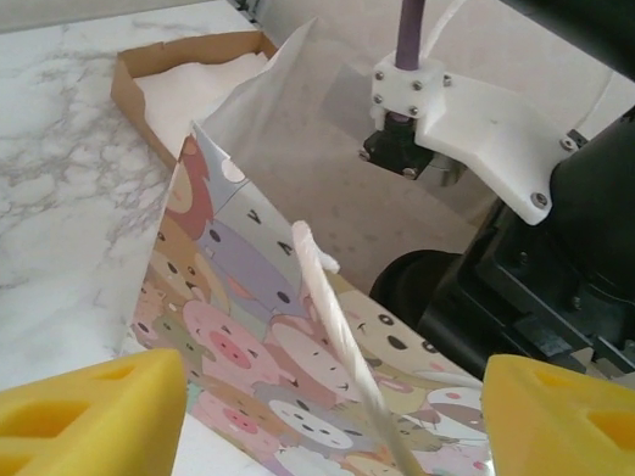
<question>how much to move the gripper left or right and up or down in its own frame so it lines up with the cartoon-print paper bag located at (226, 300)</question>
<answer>left: 5.0 cm, then down: 6.2 cm</answer>
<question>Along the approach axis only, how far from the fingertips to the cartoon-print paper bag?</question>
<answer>10.2 cm</answer>
